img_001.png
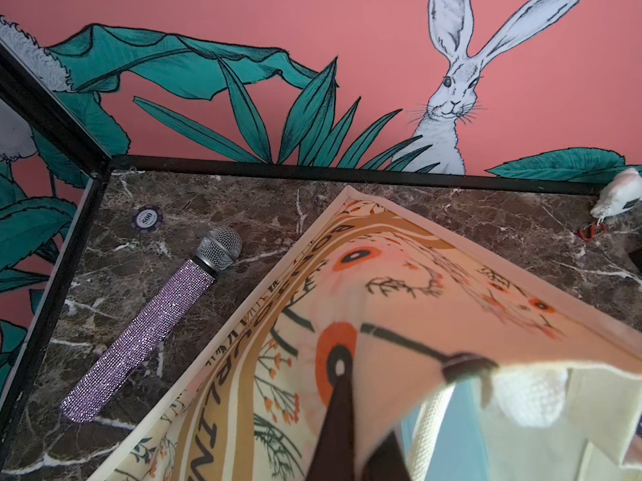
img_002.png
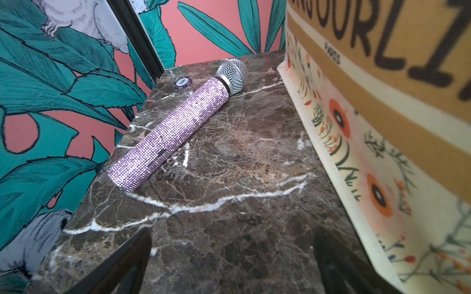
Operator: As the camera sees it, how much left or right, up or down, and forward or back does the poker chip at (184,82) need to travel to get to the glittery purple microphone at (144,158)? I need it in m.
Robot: Left 0.005 meters, down 0.137 meters and back 0.147 meters
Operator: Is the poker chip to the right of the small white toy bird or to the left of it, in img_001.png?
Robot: Left
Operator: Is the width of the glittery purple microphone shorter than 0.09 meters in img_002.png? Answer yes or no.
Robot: Yes
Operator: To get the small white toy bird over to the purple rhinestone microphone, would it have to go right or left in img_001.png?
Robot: Left
